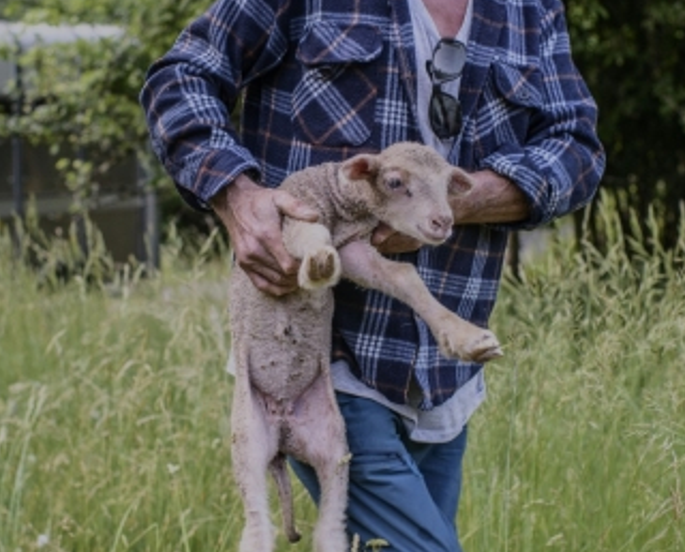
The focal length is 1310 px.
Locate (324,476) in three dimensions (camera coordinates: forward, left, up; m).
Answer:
(2.09, 0.03, -0.32)

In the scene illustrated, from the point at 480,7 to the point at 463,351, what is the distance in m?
0.79

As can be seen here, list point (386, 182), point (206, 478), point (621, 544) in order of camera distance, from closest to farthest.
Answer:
point (386, 182) → point (621, 544) → point (206, 478)

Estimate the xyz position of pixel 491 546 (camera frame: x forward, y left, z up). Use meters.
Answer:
(2.98, -0.34, -0.61)

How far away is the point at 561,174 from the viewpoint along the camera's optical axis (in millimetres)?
2229

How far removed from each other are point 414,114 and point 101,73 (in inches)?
173

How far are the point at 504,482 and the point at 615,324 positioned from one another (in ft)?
2.50

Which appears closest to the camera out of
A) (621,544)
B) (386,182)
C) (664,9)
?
(386,182)

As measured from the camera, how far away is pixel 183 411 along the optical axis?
3.93 m

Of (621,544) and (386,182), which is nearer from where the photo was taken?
(386,182)

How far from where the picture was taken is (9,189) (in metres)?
8.82

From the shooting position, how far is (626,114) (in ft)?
19.8

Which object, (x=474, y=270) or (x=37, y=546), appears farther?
(x=37, y=546)

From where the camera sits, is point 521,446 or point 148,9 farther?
point 148,9

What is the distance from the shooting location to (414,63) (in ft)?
7.34

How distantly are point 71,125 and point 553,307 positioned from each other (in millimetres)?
3860

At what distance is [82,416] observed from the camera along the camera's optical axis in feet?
13.0

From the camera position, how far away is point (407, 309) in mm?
2231

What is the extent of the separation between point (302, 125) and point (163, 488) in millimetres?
1592

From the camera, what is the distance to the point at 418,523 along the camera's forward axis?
2.21 meters

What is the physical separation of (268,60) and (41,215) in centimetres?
653

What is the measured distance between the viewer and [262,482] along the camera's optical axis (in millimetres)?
2052

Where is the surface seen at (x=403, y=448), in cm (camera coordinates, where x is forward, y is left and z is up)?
(224, -10, -29)
